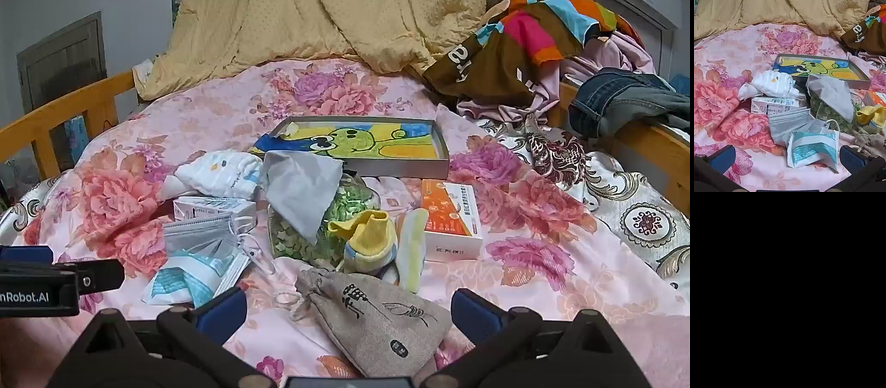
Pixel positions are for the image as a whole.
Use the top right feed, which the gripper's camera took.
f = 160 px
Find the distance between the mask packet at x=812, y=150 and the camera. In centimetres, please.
22.9 centimetres
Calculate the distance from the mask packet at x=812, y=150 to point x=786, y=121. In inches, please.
3.3 inches
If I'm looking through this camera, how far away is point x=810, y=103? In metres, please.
0.450 metres
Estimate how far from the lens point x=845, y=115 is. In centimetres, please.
33.0 centimetres
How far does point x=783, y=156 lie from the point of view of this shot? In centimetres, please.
23.6 centimetres
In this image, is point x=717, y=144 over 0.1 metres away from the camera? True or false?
True
